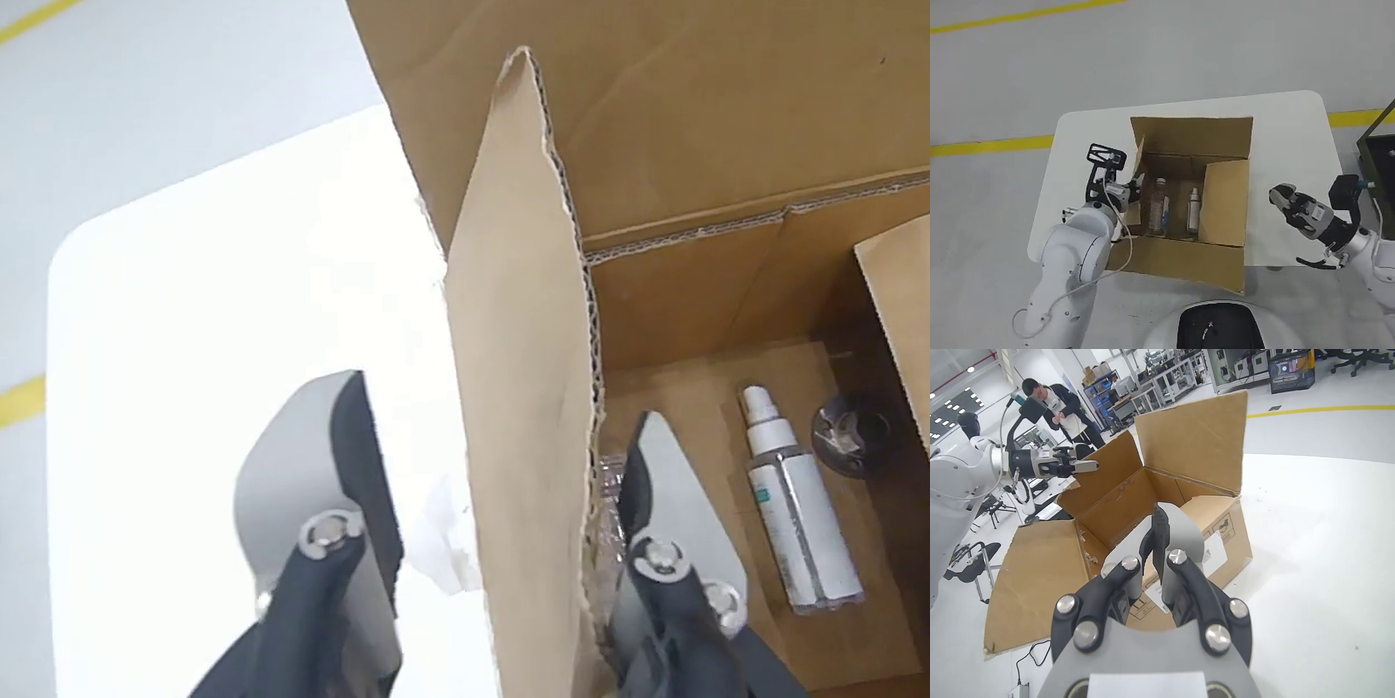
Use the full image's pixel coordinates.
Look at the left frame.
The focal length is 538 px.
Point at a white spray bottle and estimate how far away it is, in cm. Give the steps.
Position in the image: (800, 513)
Edges: (759, 509), (825, 487)
Size in the image = sqrt((825 - 759)^2 + (509 - 487)^2) = 70 px
True size ≈ 3.8 cm
Distance = focal length * true size / size in the image = 538 * 3.8 / 70 = 29.2 cm
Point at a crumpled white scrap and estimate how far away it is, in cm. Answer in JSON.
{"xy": [446, 540], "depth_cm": 36.4}
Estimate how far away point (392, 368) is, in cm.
40.4
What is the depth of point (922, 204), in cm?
22.7
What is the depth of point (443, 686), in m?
0.340
